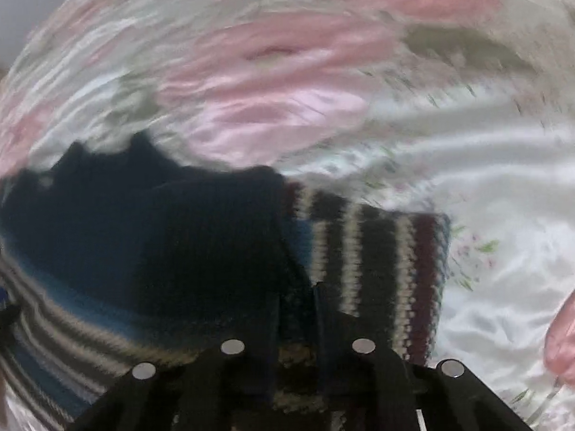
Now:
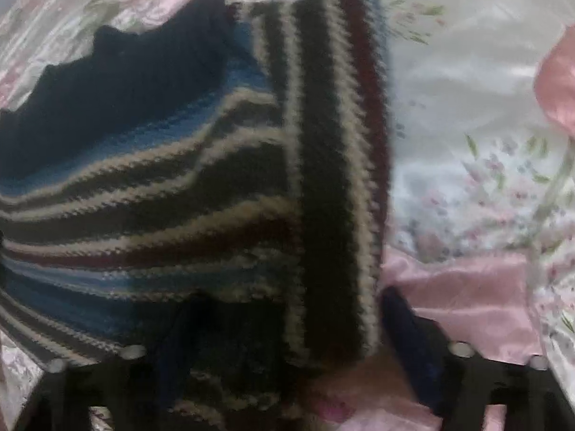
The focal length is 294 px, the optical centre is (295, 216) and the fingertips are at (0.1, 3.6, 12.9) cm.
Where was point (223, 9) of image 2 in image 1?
[283, 197]
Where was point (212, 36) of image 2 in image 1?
[269, 235]
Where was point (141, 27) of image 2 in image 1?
[183, 153]
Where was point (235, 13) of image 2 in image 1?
[295, 201]
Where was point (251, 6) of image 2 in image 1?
[313, 197]
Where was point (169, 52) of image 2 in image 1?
[214, 219]
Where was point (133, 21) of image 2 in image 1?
[174, 138]
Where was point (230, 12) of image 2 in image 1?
[290, 199]
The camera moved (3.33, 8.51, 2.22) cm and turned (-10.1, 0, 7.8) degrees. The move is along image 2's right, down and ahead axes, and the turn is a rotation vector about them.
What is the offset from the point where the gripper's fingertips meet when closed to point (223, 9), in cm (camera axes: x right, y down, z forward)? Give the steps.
Match in image 1: (283, 197)
Lens distortion: too large to triangulate
Depth by eye ≈ 14.3 cm
Right of the camera ≈ -4.4 cm
Down from the camera ≈ -12.7 cm
Offset = (right, down, depth) - fingertips = (-4.4, -12.7, 14.3) - (0.1, 3.6, 12.9) = (-4.5, -16.3, 1.4) cm
If I closed now, would that point be between the fingertips? no
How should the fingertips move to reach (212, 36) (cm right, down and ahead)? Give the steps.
Match in image 1: (269, 235)
Lens distortion: too large to triangulate
Depth by eye ≈ 13.6 cm
Right of the camera ≈ -4.6 cm
Down from the camera ≈ -10.0 cm
Offset = (right, down, depth) - fingertips = (-4.6, -10.0, 13.6) - (0.1, 3.6, 12.9) = (-4.7, -13.6, 0.7) cm
If I closed now, would that point be between the fingertips? no
